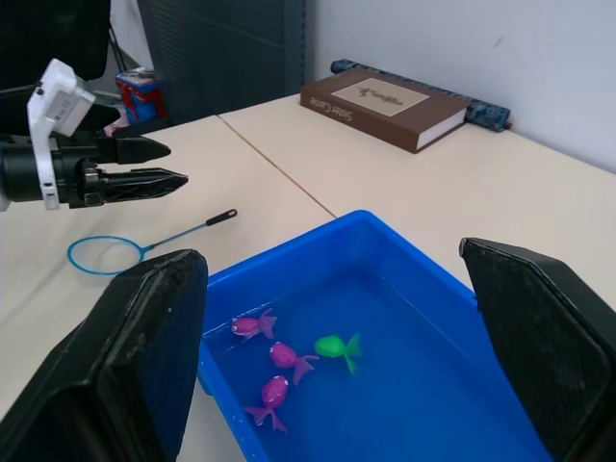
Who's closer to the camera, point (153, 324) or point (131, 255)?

Point (153, 324).

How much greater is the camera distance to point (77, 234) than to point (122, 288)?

About 0.36 metres.

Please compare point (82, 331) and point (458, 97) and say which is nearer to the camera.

Point (82, 331).

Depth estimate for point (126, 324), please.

About 0.06 metres.

